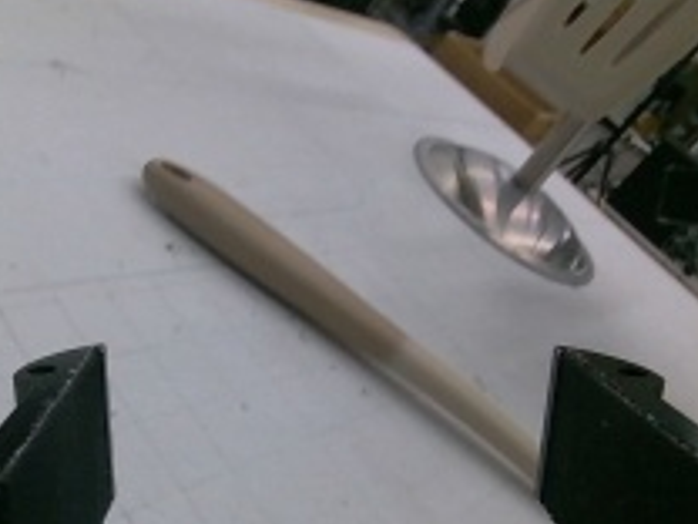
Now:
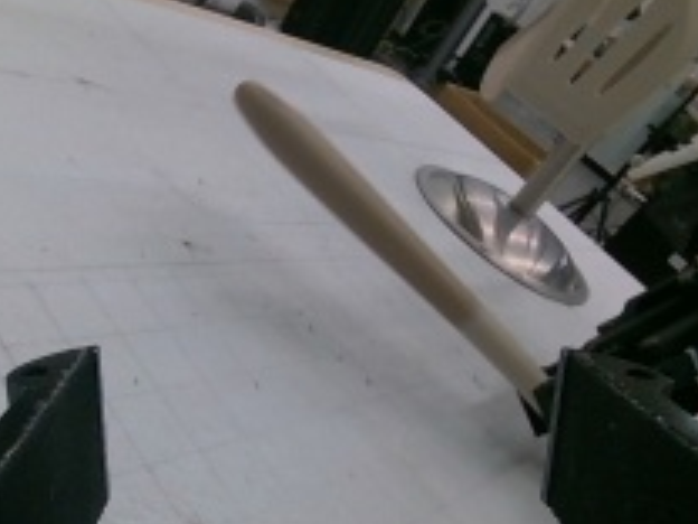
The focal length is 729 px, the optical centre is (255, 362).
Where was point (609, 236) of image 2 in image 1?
[611, 189]
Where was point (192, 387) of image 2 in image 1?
[174, 416]
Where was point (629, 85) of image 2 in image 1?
[640, 54]
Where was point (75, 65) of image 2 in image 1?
[49, 46]
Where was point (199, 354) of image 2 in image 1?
[182, 376]
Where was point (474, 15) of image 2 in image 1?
out of view
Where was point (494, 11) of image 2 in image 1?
out of view
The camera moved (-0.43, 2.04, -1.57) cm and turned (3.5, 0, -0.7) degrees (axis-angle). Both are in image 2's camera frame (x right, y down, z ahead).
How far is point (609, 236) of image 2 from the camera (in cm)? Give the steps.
Match in image 1: (611, 189)
Lens distortion: small
Without the rotation = (611, 189) rotated by (-3.5, 0, 0.7) degrees = (608, 240)
Parallax in y = 240 - 236 = 4 px, too small to triangulate
Depth ≈ 293.2 cm
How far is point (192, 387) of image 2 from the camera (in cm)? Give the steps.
Match in image 1: (174, 416)
Lens distortion: small
Without the rotation = (174, 416) rotated by (-3.5, 0, 0.7) degrees = (173, 460)
Parallax in y = 460 - 387 = 73 px
Pixels from centre = 460 - 362 = 98 px
Depth = (focal length · move down - pixels from centre · move ahead) / parallax = (729 · 2.04 - 98 · (-1.57)) / 73 = (1487.16 - (-153.86)) / 73 = 1641.02 / 73 = 22.5 cm
